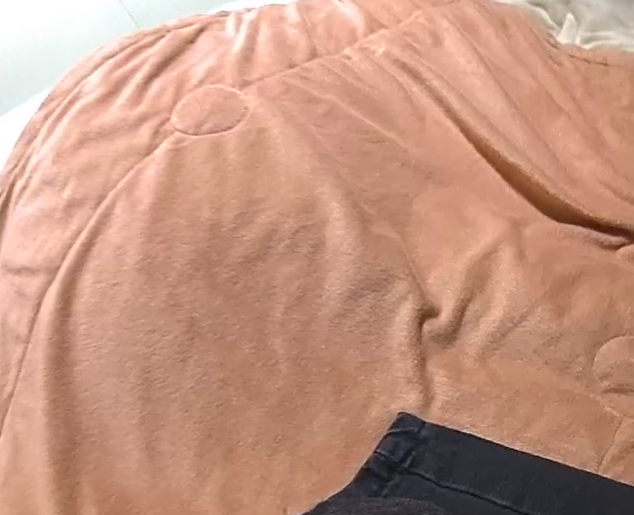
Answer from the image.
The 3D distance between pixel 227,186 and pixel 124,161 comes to 7.5 cm.
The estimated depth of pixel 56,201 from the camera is 31.3 cm.
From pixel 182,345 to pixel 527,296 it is 19.0 cm.
